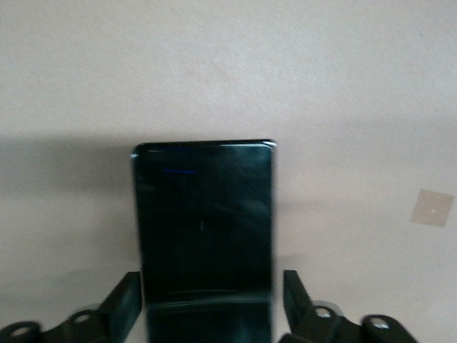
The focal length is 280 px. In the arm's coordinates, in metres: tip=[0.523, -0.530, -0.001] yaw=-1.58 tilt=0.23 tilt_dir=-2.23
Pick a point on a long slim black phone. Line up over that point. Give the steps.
Long slim black phone: at (203, 228)
Where the gripper would land: (213, 279)
Offset right in the image ≈ -0.005 m
Offset up in the image ≈ 0.040 m
Image right, in the arm's axes = (cos(yaw), sin(yaw)) = (cos(-1.58), sin(-1.58)) = (-0.009, -1.000)
Image up, in the arm's axes = (-sin(yaw), cos(yaw)) = (1.000, -0.009)
Move = offset right * image right + offset up * image up = -0.005 * (-0.009, -1.000) + 0.040 * (1.000, -0.009) = (0.040, 0.005) m
Target = tip + move = (0.523, -0.530) + (0.040, 0.005) = (0.563, -0.525) m
Length of the move = sqrt(0.040^2 + 0.005^2) = 0.040 m
Lined up before moving (within 0.02 m)? 0.040 >= 0.02, so no
